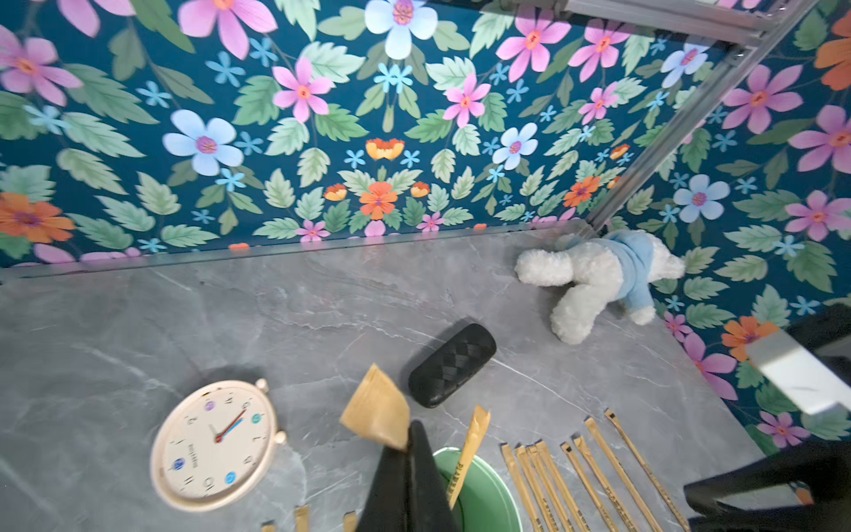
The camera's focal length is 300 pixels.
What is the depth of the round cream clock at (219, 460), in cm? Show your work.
Real size ≈ 12.4 cm
Edges: (195, 392), (234, 500)
Apparent size = √((234 - 195)² + (500 - 392)²) = 115 px
Depth = focal length · real size / apparent size = 300 · 12.4 / 115 = 32.3 cm
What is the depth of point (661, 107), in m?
0.576
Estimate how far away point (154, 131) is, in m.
0.372
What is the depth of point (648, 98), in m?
0.553
